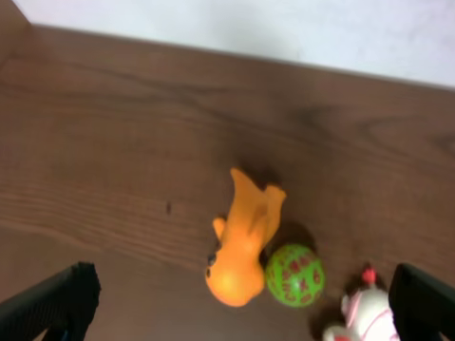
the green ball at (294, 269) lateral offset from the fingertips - right by 2.3 inches
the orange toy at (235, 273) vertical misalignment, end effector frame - down by 6.7 inches
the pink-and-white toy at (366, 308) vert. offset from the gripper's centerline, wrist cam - down by 8.0 inches
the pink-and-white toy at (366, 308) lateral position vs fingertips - right by 5.3 inches
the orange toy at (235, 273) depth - 13.0 inches
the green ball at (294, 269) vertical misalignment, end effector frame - down by 6.5 inches
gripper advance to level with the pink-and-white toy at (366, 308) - 6.2 inches
